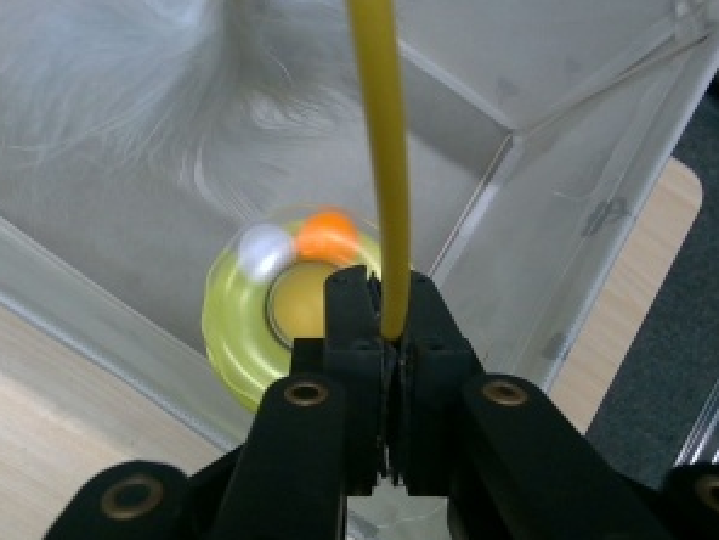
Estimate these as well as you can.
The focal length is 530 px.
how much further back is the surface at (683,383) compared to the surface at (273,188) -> Around 73.0 cm
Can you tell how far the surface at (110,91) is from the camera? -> Around 36.5 cm
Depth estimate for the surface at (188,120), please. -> Around 37.1 cm
